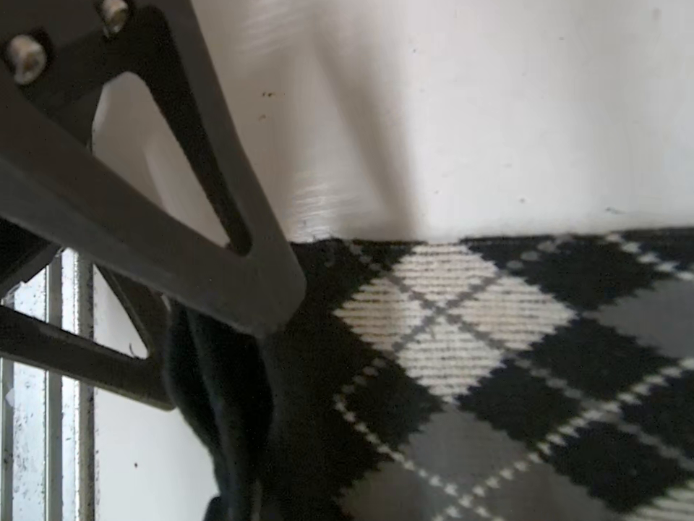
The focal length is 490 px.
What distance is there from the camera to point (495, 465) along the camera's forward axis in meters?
0.116

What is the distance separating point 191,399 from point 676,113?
121 millimetres

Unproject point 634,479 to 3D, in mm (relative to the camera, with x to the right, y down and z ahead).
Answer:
(53, 39, 109)

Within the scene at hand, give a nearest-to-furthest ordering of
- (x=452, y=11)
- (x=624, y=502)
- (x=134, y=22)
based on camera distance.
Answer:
1. (x=134, y=22)
2. (x=624, y=502)
3. (x=452, y=11)

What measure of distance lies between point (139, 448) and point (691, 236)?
0.158 metres

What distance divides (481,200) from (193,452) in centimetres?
11.1

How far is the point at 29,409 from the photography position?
0.573 ft

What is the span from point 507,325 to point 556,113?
0.048m

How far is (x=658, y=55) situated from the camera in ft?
0.397

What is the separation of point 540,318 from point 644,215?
3.0 cm

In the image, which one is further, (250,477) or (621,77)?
(621,77)

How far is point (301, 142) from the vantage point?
14.6 cm

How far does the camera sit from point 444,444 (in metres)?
0.119

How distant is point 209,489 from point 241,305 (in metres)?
0.087

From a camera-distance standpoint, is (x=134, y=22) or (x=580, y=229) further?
(x=580, y=229)

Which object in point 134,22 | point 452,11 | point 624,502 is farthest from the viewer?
point 452,11

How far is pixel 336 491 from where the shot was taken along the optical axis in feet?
0.407

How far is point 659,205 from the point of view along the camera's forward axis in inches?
4.72

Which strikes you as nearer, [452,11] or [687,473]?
[687,473]

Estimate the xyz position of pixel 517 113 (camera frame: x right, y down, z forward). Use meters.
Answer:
(0.039, -0.033, 0.128)

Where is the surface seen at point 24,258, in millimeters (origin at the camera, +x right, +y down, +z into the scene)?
(-93, 0, 125)

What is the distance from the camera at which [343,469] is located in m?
0.124

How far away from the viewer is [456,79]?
0.133m
